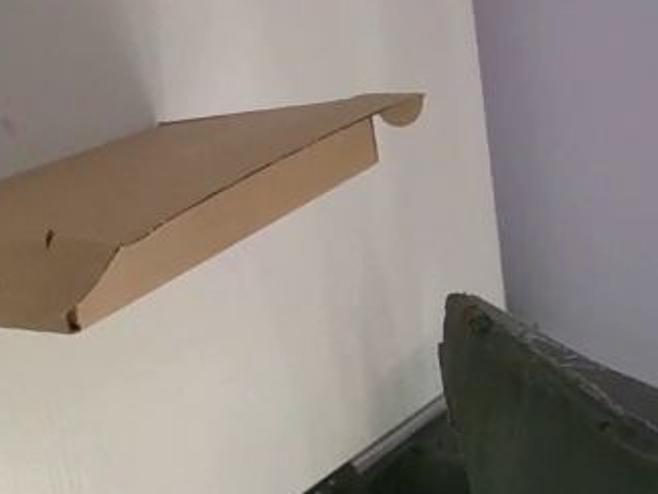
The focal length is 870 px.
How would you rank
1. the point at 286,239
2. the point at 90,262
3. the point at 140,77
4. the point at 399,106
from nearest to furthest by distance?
1. the point at 90,262
2. the point at 399,106
3. the point at 140,77
4. the point at 286,239

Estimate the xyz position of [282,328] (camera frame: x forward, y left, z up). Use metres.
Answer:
(0.571, 0.033, -0.053)

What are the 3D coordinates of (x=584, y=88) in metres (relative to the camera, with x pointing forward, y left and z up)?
(0.879, -0.240, 0.154)

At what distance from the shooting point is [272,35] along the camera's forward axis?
571mm

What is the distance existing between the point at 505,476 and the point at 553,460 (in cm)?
1.8

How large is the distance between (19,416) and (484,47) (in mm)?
668

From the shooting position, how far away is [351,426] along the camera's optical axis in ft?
2.11

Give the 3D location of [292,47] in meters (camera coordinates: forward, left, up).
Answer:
(0.592, 0.027, 0.136)

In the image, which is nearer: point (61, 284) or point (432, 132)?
point (61, 284)

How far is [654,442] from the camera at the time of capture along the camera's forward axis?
9.1cm

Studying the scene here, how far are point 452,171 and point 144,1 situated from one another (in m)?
0.40

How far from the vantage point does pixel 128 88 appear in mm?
456

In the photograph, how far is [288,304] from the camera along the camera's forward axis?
57.7cm

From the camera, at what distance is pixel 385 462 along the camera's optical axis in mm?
664

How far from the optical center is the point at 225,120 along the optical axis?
0.43m

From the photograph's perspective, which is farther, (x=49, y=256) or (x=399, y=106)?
(x=399, y=106)

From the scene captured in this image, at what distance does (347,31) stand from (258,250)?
0.20m

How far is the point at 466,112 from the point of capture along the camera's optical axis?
836 millimetres

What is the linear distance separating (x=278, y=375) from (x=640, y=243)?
0.47 meters

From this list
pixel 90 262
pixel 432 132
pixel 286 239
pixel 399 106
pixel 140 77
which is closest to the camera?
pixel 90 262

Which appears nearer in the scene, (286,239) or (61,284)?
(61,284)

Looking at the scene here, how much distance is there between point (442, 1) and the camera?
799mm
